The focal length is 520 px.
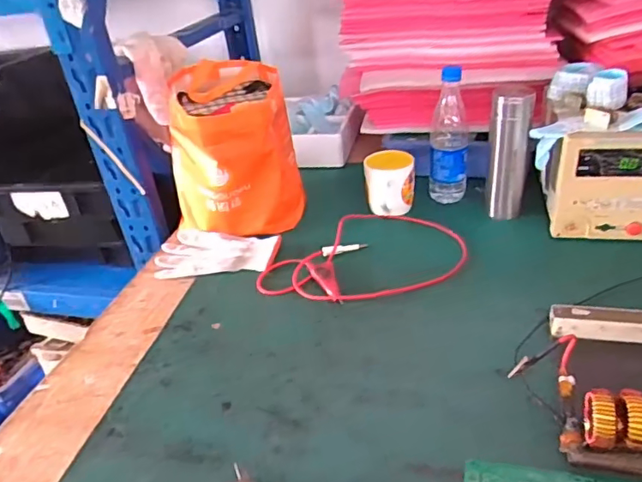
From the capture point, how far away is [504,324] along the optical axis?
645 mm

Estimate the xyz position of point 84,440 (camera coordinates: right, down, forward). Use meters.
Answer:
(-0.249, 0.211, 0.565)

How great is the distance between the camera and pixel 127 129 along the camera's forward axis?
0.845 metres

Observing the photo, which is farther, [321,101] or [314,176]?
[321,101]

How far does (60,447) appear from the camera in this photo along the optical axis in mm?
559

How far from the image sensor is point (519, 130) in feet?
2.534

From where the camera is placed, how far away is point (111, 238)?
113.8 centimetres

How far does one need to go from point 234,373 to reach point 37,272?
0.737 metres

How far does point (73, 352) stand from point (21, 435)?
0.129m

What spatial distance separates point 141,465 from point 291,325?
0.759ft

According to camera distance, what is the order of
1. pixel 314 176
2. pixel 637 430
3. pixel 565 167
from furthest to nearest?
pixel 314 176, pixel 565 167, pixel 637 430

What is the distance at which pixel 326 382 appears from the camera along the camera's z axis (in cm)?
58.6

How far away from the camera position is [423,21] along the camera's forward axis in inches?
37.32

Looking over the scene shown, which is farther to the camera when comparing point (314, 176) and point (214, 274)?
point (314, 176)

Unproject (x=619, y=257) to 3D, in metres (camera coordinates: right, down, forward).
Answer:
(0.432, 0.024, 0.734)

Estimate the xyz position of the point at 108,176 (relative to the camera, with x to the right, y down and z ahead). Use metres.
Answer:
(-0.354, -0.108, 0.893)

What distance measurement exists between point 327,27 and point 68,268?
0.810 m

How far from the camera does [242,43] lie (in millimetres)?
1249

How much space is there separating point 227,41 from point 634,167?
925 mm

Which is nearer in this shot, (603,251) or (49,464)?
(49,464)

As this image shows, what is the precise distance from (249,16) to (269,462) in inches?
40.65

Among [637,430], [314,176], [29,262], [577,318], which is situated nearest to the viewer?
[637,430]

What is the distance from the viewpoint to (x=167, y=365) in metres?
0.642
